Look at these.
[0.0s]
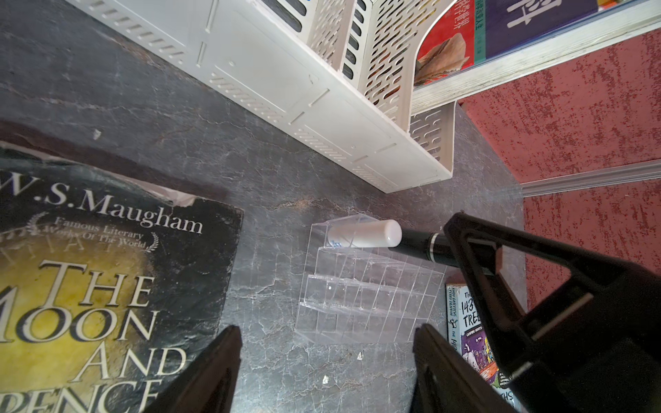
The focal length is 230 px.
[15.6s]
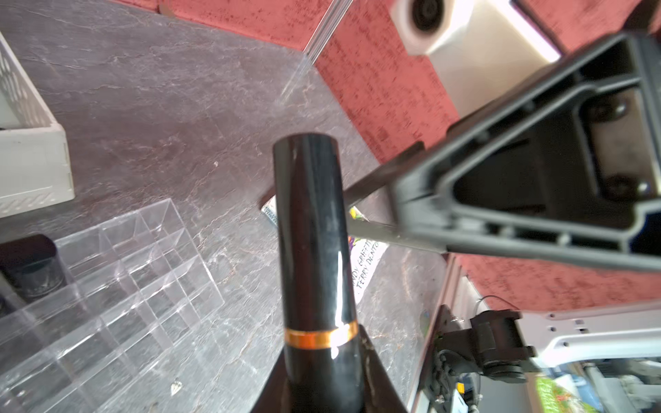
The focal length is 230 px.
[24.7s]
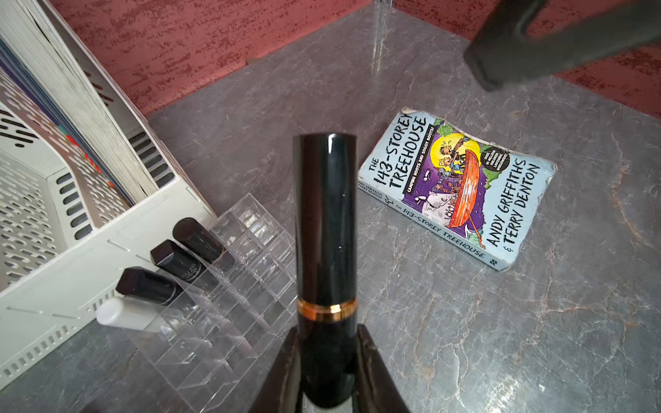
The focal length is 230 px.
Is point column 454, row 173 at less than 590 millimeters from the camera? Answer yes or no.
yes

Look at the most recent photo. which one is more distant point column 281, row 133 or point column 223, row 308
point column 281, row 133

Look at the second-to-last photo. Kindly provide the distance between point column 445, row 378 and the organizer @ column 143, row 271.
468 millimeters

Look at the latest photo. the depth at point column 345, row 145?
64 millimeters

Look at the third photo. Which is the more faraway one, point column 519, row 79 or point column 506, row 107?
point column 506, row 107

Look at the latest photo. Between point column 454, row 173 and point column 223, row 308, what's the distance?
310 millimeters

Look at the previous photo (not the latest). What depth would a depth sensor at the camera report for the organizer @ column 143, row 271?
221 millimeters

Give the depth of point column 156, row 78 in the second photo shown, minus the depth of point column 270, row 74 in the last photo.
-138 millimeters

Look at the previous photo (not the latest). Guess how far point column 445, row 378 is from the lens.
395 millimeters

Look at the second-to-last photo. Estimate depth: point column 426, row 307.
490 millimeters

